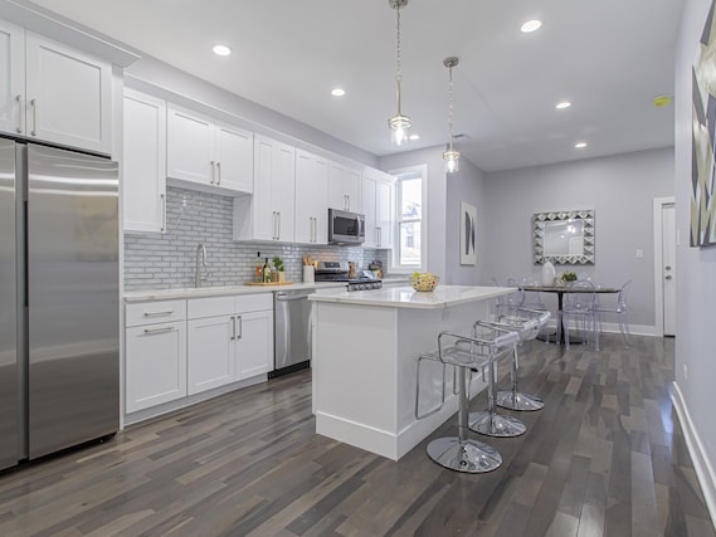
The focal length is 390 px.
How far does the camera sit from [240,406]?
3062 mm

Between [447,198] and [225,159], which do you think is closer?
[225,159]

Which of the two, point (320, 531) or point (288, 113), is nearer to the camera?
point (320, 531)

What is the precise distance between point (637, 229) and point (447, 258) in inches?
126

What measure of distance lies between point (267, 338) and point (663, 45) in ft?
13.9

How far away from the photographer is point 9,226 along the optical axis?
2.03 meters

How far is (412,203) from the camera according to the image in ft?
20.4

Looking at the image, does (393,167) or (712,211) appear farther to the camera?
(393,167)

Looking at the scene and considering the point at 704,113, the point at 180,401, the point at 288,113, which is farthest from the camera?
the point at 288,113

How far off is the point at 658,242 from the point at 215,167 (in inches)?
259

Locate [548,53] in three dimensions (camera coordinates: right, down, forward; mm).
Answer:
(1600, -1820, 3329)

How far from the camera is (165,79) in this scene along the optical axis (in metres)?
3.43

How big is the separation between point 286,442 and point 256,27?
299cm

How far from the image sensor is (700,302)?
7.40 feet

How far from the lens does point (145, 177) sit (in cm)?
301

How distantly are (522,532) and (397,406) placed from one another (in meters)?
0.84

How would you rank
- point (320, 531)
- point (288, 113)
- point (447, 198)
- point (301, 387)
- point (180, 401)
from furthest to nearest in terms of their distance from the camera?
point (447, 198) → point (288, 113) → point (301, 387) → point (180, 401) → point (320, 531)

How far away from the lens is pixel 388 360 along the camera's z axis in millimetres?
2316

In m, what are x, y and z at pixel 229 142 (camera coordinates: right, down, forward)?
(-1.25, -1.22, 3.69)

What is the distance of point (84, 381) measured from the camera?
2.32 m

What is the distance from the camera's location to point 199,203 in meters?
3.74

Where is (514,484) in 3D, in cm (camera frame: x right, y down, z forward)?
(80, 112, 203)

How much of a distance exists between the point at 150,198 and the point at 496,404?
327 cm
